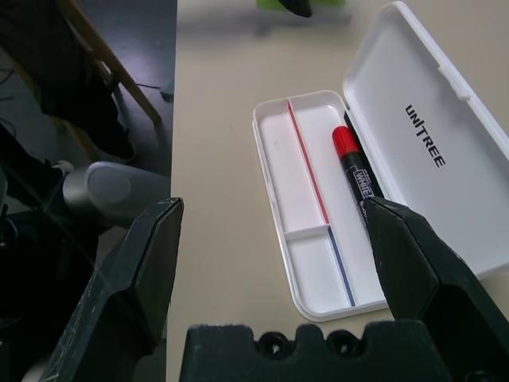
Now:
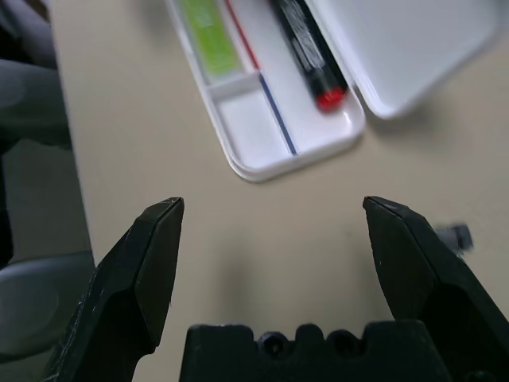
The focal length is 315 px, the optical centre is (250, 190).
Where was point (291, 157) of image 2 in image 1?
[350, 308]
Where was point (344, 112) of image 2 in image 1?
hidden
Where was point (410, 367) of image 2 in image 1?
on the gripper
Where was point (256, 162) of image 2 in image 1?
[319, 308]
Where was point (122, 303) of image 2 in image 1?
on the gripper
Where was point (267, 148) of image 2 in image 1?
[329, 293]
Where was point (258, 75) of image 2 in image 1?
[327, 226]
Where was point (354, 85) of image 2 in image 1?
hidden
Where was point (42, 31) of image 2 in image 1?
[144, 127]
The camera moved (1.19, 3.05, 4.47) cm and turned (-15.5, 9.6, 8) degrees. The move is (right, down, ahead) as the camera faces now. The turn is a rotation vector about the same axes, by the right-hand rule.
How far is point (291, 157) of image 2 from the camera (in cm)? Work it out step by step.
Match in image 1: (350, 308)
Lens distortion: small
Corrected for the turn = (350, 308) rotated by (15.5, -9.6, -8) degrees = (299, 205)
Disparity in y = 205 - 157 = 48 px
Pixels from centre = 205 - 190 = 15 px
Depth = (focal length * move down - pixels from centre * move ahead) / disparity = (315 * 3.05 - 15 * 4.47) / 48 = (960.75 - 67.05) / 48 = 893.7 / 48 = 18.6 cm
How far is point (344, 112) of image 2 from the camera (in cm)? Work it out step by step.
Match in image 1: hidden, so can't triangulate
Estimated depth ≈ 19.8 cm
